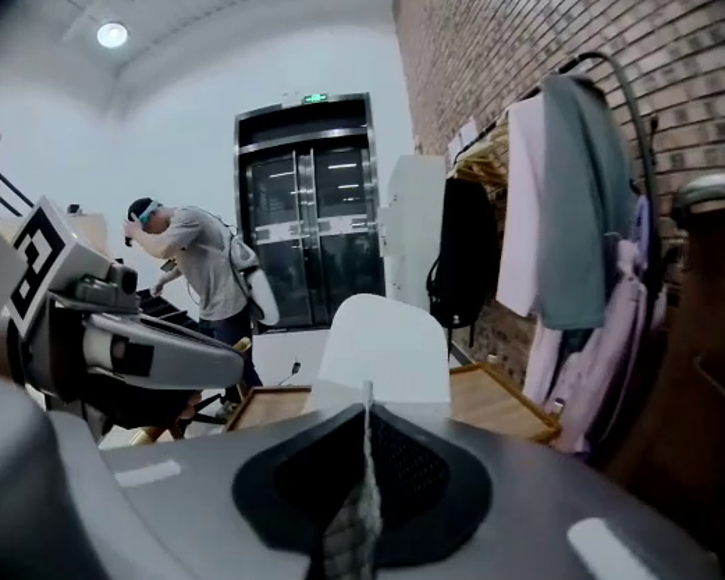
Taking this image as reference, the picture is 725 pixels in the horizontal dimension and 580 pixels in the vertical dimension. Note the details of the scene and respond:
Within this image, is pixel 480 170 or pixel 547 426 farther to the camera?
pixel 480 170

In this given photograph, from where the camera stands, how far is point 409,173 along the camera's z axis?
1.678 metres

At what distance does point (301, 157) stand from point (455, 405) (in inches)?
125.73

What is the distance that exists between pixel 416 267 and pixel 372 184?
147.8cm

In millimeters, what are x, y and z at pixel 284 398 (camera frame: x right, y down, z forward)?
(-191, 259, 458)

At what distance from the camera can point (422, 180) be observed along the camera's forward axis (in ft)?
5.523

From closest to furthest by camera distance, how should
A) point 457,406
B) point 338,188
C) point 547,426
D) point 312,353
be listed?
point 547,426
point 457,406
point 312,353
point 338,188

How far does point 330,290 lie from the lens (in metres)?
2.869

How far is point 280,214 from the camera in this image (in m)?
2.719

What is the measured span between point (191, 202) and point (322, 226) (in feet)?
6.452

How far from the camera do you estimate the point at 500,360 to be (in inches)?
43.93

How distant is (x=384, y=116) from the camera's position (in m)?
2.358

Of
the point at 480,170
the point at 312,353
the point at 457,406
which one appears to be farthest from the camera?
the point at 312,353

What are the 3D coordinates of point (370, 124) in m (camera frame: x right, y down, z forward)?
(0.086, -2.168, 2.377)

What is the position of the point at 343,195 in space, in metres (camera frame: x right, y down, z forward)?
(-0.266, -1.263, 2.696)

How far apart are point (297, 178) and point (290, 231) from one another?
0.731 m

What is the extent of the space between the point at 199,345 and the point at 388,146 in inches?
118.80

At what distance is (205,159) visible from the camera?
237.7cm

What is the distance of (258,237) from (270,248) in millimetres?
247

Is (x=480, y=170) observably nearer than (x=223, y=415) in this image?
Yes

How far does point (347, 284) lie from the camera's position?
9.386ft

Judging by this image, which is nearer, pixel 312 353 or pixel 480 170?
pixel 480 170

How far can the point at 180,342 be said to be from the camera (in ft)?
0.347
